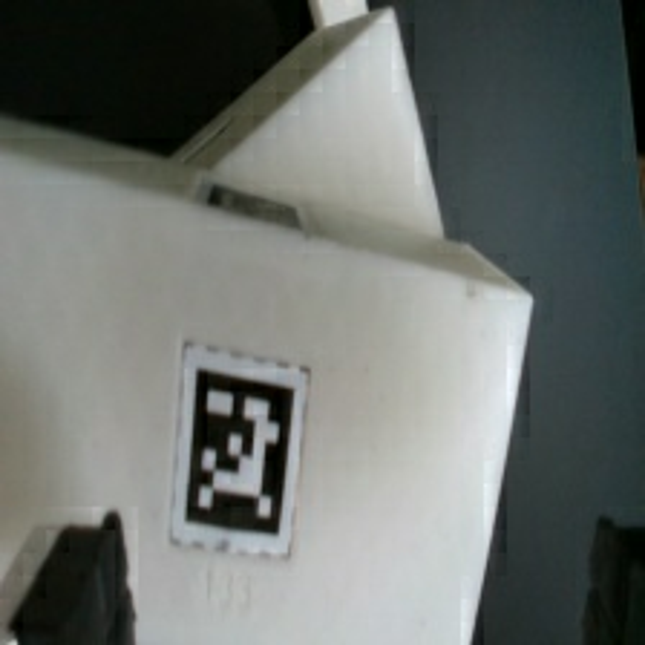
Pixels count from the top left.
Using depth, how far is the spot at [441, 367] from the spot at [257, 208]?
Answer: 4.4 cm
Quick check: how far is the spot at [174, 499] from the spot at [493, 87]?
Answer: 23.5 cm
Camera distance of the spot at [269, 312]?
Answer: 9.0 cm
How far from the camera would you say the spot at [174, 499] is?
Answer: 9.3 cm
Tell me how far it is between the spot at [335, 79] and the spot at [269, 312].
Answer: 4.4 cm
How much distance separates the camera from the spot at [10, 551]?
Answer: 8.9 cm
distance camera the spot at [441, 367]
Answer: 9.8 cm
